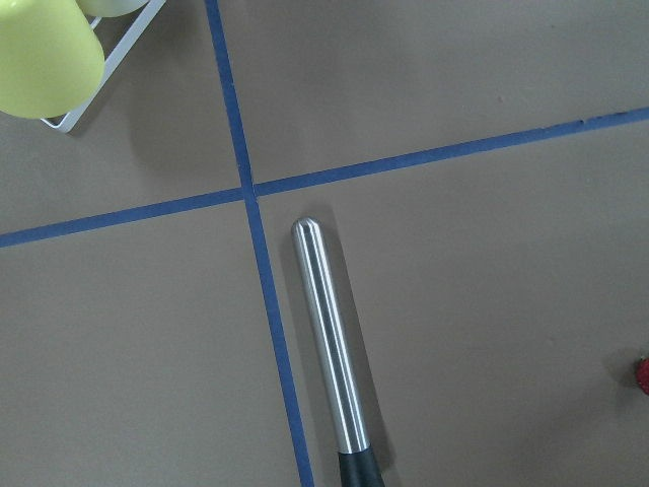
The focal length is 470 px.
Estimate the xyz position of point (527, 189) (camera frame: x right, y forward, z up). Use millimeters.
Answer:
(157, 365, 44)

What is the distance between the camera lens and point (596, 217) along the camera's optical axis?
36.5cm

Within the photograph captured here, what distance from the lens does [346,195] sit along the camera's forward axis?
1.192 ft

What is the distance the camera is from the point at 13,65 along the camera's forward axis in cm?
23.7

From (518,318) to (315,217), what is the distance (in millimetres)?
174

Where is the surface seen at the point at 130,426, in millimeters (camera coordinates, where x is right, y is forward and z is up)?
(-147, 356, -136)

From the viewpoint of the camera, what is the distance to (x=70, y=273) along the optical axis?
1.174ft

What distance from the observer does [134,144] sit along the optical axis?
0.361 m

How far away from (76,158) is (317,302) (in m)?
0.215

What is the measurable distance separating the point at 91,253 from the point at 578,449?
1.317ft

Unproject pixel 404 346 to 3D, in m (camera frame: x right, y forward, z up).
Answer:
(0.061, 0.361, -0.077)

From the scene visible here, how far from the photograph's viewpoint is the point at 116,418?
35.6cm

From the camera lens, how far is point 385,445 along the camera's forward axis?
359 millimetres

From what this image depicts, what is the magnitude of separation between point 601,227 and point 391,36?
8.69 inches

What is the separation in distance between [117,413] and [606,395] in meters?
0.374

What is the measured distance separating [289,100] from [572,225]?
239 millimetres

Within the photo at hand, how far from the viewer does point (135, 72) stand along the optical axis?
363mm

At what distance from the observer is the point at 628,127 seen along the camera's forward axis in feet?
1.206
